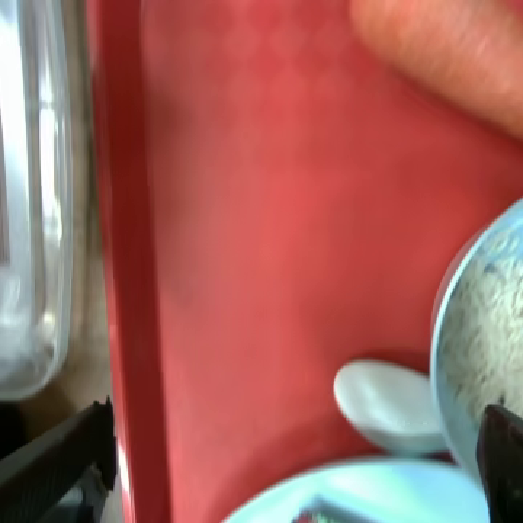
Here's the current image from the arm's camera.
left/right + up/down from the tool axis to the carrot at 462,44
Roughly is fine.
0.05 metres to the right, then 0.07 metres up

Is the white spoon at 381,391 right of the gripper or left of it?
right

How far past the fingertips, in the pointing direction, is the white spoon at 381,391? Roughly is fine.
0.07 metres

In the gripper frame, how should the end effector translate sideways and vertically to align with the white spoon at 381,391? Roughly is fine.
0.03 metres to the right, then 0.05 metres down

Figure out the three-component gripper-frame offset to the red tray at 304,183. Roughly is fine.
0.00 metres to the right, then 0.02 metres up, then 0.11 metres forward

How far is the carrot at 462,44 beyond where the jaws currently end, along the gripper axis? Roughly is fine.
0.09 metres

